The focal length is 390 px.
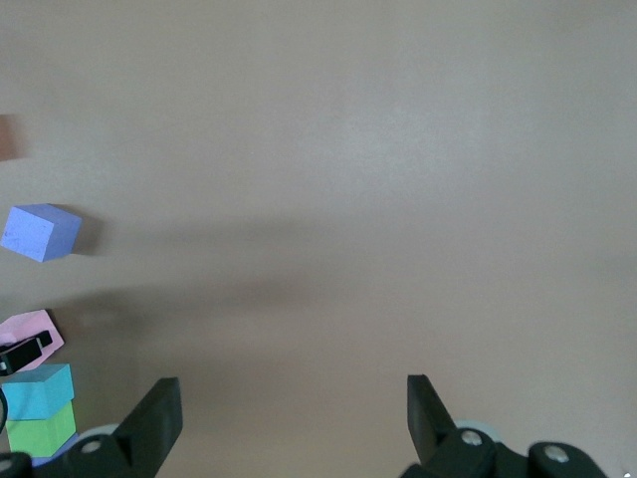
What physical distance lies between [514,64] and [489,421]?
0.55m

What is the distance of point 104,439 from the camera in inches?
4.20

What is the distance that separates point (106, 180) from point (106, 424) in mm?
395

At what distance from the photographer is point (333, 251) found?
578 mm

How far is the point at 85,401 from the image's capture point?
0.62 m

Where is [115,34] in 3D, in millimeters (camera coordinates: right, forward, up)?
(-288, 536, 290)

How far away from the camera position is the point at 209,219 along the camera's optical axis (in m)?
0.57

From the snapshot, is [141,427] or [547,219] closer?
[141,427]

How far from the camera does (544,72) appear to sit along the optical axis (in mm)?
536

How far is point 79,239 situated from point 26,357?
17.6 centimetres

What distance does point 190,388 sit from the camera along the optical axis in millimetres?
613

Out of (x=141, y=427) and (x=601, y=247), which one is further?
(x=601, y=247)

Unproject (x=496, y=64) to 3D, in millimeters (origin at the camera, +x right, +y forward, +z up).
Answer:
(246, 536, 247)

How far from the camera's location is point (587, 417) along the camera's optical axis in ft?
2.00

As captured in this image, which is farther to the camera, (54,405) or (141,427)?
(54,405)

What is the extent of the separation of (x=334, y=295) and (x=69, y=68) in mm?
505

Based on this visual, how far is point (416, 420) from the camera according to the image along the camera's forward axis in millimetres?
135

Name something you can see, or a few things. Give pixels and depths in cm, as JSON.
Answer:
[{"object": "green block", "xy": [42, 431], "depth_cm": 55.7}, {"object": "light blue block", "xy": [40, 389], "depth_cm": 55.0}]
